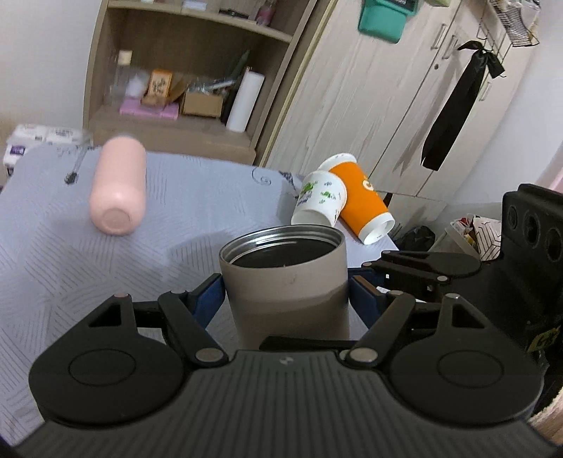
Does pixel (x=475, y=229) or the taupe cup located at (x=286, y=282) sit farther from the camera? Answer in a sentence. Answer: Pixel (x=475, y=229) is further away.
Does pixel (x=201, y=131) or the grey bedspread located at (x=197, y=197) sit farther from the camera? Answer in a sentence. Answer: Pixel (x=201, y=131) is further away.
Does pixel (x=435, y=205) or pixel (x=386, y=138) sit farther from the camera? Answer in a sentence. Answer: Pixel (x=435, y=205) is further away.
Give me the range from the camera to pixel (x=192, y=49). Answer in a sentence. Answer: I'd say 68.7 cm.
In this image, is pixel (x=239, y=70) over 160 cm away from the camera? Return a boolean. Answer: false
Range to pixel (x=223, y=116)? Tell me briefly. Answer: 73.6 cm from the camera.
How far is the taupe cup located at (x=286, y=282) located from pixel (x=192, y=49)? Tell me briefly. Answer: ~86.9 cm
